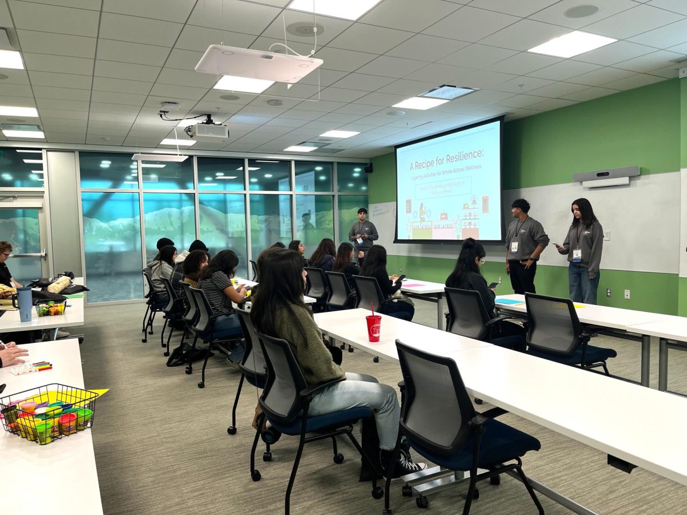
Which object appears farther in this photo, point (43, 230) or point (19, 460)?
point (43, 230)

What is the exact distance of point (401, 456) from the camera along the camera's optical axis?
2.50 metres

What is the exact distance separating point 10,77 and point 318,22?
346cm

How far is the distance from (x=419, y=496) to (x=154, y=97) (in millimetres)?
5496

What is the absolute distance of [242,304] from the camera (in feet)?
14.6

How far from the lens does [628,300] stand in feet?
20.5

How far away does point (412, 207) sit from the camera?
9.71 metres

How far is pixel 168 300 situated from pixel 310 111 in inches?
128

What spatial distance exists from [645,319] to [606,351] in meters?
0.34

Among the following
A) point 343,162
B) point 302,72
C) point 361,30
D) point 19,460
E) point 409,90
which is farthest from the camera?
point 343,162

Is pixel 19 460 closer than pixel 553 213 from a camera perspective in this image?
Yes

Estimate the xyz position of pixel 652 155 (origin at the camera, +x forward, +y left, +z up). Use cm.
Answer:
(590, -375, 123)

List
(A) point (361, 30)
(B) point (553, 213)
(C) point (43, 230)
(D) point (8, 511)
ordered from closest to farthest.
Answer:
(D) point (8, 511), (A) point (361, 30), (B) point (553, 213), (C) point (43, 230)

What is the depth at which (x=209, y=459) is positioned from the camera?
2.99 meters

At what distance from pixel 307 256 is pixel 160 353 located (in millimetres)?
6416

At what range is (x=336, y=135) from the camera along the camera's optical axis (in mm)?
8906

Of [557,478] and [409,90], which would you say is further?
[409,90]

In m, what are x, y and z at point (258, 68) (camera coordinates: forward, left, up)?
(3.24, 0.56, 1.25)

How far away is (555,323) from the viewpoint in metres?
3.30

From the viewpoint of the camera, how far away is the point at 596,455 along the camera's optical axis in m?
2.91

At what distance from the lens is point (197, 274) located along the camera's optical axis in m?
5.00

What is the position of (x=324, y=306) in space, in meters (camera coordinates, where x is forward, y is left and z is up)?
(6.23, 0.24, -0.63)

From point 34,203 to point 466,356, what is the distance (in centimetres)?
897
